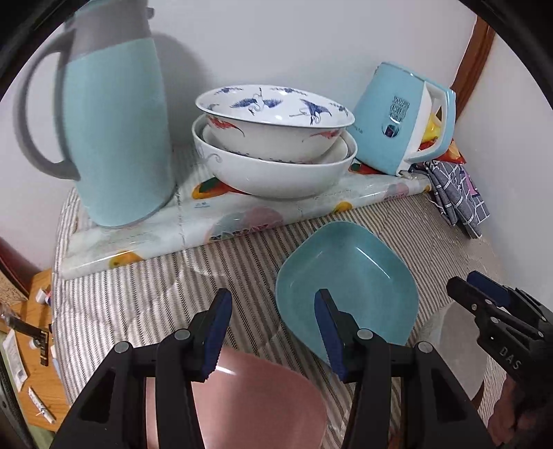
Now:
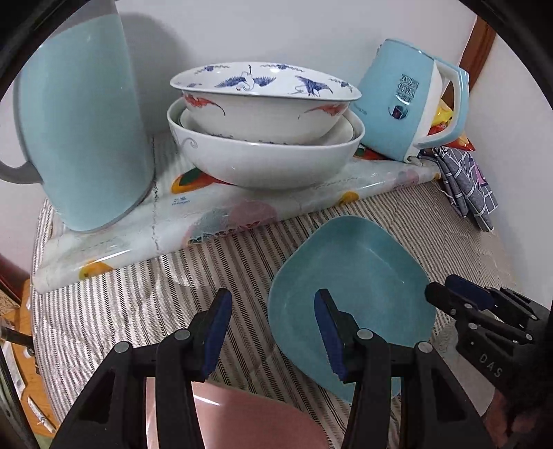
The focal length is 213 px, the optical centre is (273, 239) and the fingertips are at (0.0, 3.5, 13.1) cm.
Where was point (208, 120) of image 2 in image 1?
[229, 139]
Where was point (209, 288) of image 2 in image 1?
[226, 277]
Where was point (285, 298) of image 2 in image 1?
[289, 288]
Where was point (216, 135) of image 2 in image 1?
[234, 152]
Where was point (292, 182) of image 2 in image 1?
[296, 193]
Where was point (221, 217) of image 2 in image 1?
[235, 220]
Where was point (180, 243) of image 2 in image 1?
[203, 239]
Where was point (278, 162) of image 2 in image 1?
[284, 177]
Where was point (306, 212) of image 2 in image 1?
[307, 219]
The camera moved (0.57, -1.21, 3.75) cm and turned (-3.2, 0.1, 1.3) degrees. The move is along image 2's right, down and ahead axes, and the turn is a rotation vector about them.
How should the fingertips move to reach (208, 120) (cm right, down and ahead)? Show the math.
Match in image 1: (229, 139)
Lens distortion: too large to triangulate
Depth by eye ≈ 13.6 cm
Right of the camera ≈ -4.8 cm
Down from the camera ≈ -9.0 cm
From the fingertips = (right, down, depth) − fingertips = (-4.8, -9.0, 13.6) − (0.0, 3.5, 13.1) = (-4.8, -12.5, 0.5) cm
If I closed now, would that point be between the fingertips? no
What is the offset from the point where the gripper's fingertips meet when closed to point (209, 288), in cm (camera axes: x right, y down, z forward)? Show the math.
Match in image 1: (226, 277)
Lens distortion: small
Corrected for the turn = (226, 277) rotated by (3.2, -0.1, -1.3) degrees = (227, 266)
Parallax in y = 266 − 288 = -22 px
Pixels from centre = 266 − 239 = 27 px
Depth = (focal length × move down − pixels from centre × move ahead) / parallax = (213 × (-1.21) − 27 × 3.75) / (-22) = (-257.73 − 101.25) / (-22) = -358.98 / (-22) = 16.3 cm
Right of the camera ≈ -5.1 cm
Down from the camera ≈ 3.9 cm
From the fingertips = (right, down, depth) − fingertips = (-5.1, 3.9, 16.3) − (0.0, 3.5, 13.1) = (-5.1, 0.4, 3.2) cm
If I closed now, would that point be between the fingertips? no
